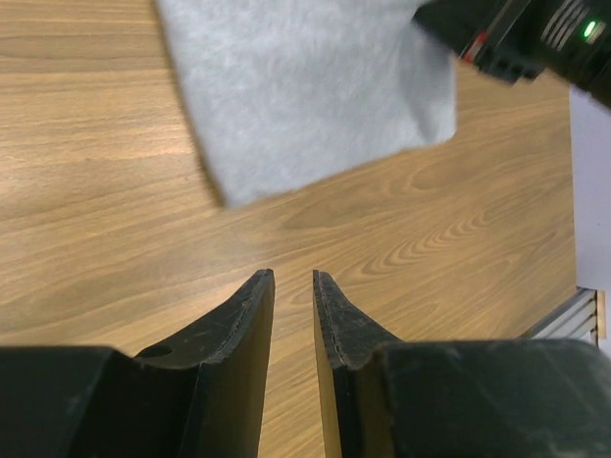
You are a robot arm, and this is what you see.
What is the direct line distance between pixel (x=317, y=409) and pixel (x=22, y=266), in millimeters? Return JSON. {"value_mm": 261}
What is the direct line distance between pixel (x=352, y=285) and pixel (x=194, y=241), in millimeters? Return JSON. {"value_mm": 158}
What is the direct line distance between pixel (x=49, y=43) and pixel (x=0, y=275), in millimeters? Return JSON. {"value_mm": 138}
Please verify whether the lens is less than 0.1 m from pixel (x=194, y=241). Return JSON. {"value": false}
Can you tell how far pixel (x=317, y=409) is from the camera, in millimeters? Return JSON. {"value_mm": 350}
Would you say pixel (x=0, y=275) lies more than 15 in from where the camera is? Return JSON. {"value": false}
